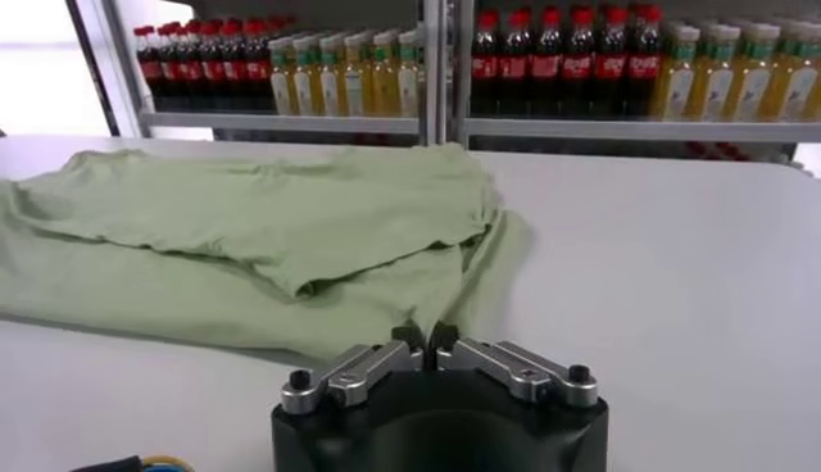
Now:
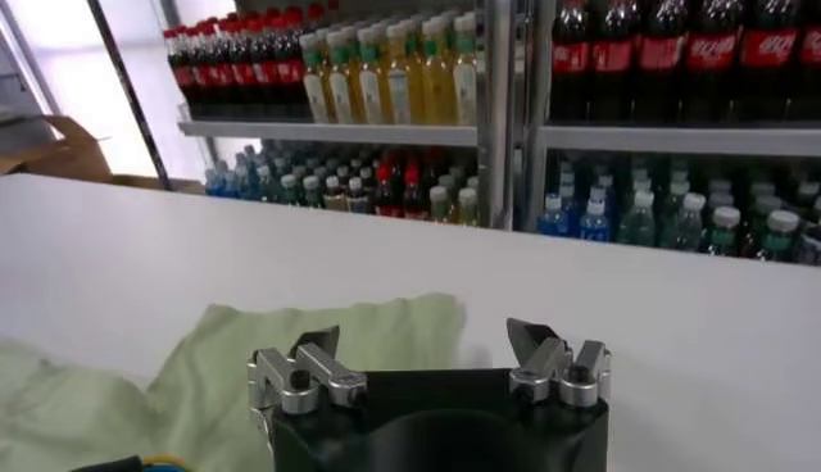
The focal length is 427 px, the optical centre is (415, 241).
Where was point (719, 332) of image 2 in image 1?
[560, 177]
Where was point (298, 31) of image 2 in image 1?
[263, 37]
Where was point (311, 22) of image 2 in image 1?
[273, 31]
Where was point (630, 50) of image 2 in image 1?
[525, 64]
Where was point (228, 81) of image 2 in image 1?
[198, 76]
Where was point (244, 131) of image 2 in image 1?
[209, 121]
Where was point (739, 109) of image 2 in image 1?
[596, 108]
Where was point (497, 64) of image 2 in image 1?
[429, 72]
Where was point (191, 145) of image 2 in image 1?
hidden
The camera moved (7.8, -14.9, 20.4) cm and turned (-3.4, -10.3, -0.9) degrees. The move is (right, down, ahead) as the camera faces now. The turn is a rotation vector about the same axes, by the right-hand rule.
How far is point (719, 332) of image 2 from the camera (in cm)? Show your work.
Match in image 1: (560, 177)
Lens distortion: small
Without the rotation = (560, 177) rotated by (3.4, 10.3, 0.9) degrees = (656, 147)
Disparity in y = 147 - 332 = -185 px
Pixels from centre = 147 - 241 = -94 px
Depth = (focal length * move down - pixels from centre * move ahead) / disparity = (427 * (-14.9) - (-94) * 20.4) / (-185) = (-6362.3 - (-1917.6)) / (-185) = -4444.7 / (-185) = 24.0 cm
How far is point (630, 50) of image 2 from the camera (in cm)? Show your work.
Match in image 1: (525, 64)
Lens distortion: small
Without the rotation = (525, 64) rotated by (3.4, 10.3, 0.9) degrees = (620, 23)
Disparity in y = 23 - 50 = -27 px
Pixels from centre = 23 - 241 = -218 px
Depth = (focal length * move down - pixels from centre * move ahead) / disparity = (427 * (-14.9) - (-218) * 20.4) / (-27) = (-6362.3 - (-4447.2)) / (-27) = -1915.1 / (-27) = 70.9 cm
